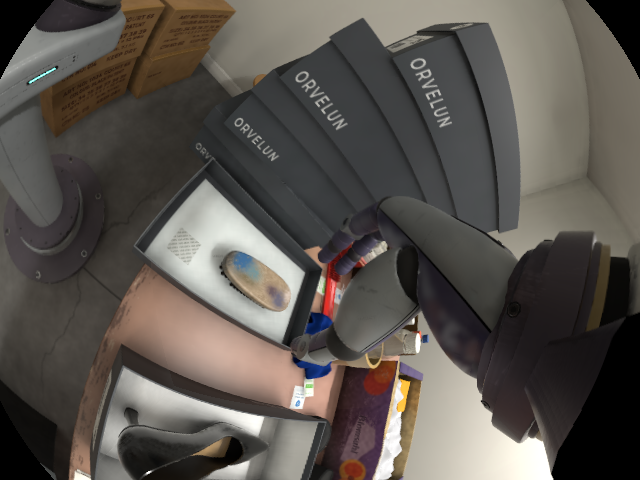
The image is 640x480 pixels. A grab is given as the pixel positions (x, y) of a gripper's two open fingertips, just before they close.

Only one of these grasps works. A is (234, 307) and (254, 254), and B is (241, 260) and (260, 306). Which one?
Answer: A

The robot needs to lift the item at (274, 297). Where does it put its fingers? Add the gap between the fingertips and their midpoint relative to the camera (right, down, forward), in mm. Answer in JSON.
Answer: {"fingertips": [[240, 309], [261, 260]], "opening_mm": 88, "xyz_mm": [-103, 66, 309]}

